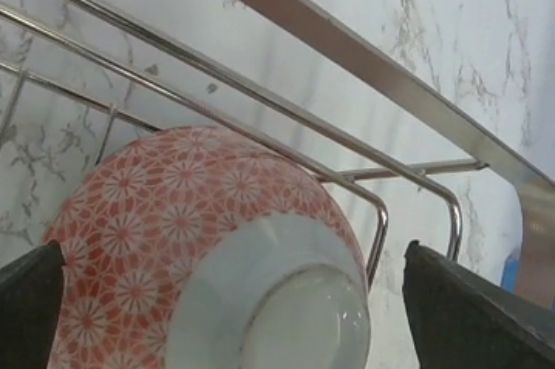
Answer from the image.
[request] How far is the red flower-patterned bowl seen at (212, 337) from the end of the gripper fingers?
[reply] Roughly 20 millimetres.
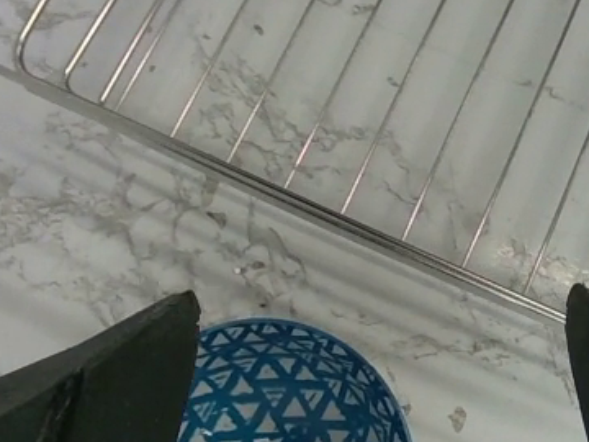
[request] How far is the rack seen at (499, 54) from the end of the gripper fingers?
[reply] Roughly 226 millimetres.
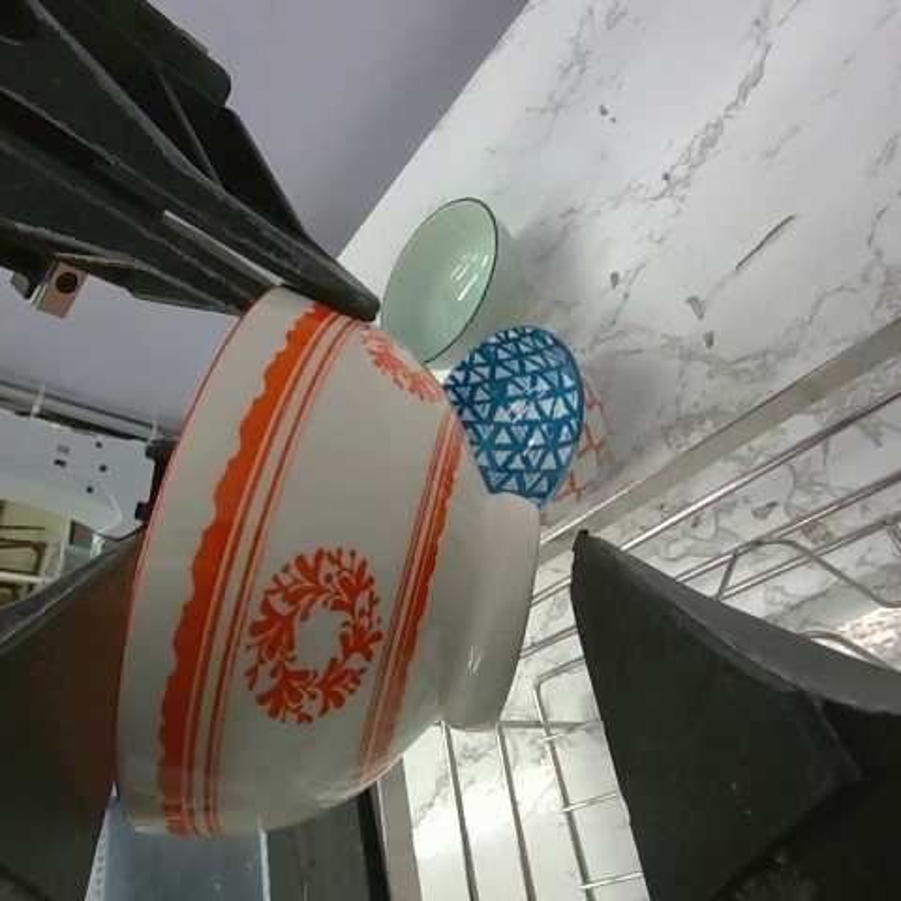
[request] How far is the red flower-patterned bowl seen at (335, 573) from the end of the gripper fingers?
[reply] Roughly 38 millimetres.
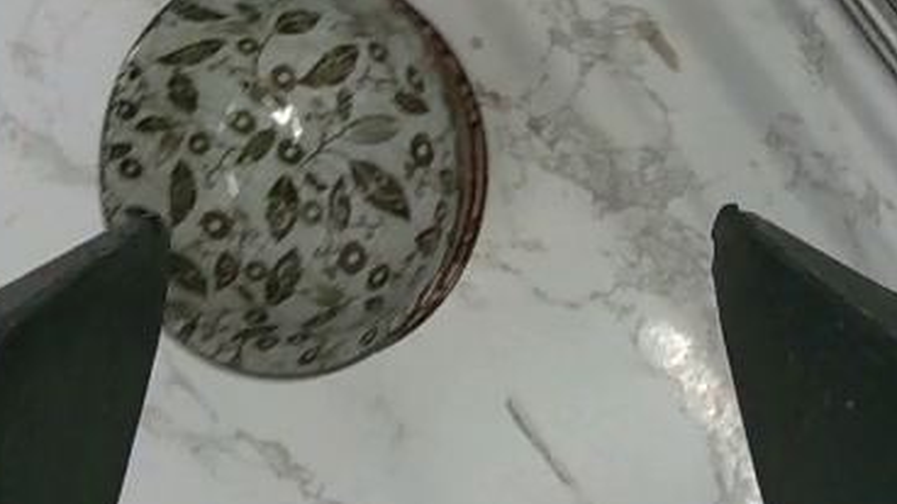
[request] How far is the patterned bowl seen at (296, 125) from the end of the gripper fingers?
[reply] Roughly 172 millimetres.
